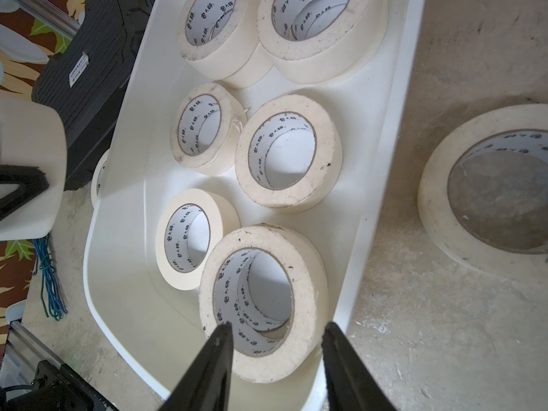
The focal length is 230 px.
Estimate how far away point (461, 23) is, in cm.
22.0
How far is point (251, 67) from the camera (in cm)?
29.9
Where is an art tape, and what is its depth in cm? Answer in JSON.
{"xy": [482, 136], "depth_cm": 17.0}
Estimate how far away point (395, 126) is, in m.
0.14
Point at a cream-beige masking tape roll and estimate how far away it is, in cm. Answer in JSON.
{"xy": [268, 358], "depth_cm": 17.7}
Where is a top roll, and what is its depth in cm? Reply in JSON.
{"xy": [318, 37], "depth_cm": 20.4}
